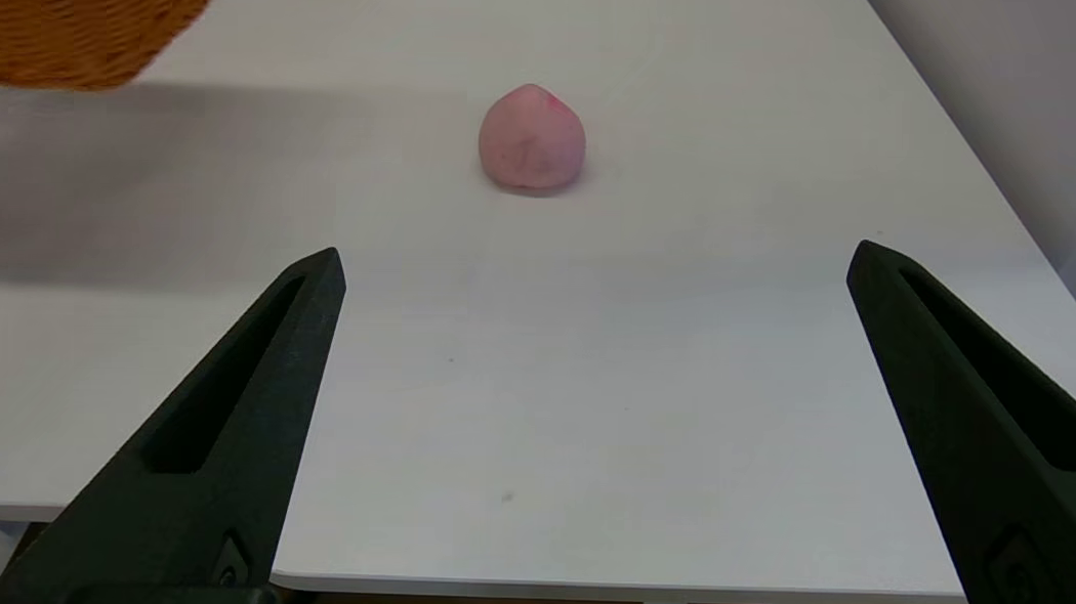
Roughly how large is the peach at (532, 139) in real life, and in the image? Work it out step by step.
Real size ≈ 6.3 cm
Edges: (528, 194), (537, 85)
Size in pixels = √((537 − 528)² + (194 − 85)²) = 109 px
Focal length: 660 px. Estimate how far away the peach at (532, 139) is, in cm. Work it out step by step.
Depth = focal length × real size ÷ size in pixels = 660 × 6.3 ÷ 109 = 38.1 cm
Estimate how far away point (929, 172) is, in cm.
40.0
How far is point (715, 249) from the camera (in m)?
0.354
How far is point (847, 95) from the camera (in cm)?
46.0
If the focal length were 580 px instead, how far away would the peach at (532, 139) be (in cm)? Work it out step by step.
Depth = focal length × real size ÷ size in pixels = 580 × 6.3 ÷ 109 = 33.5 cm
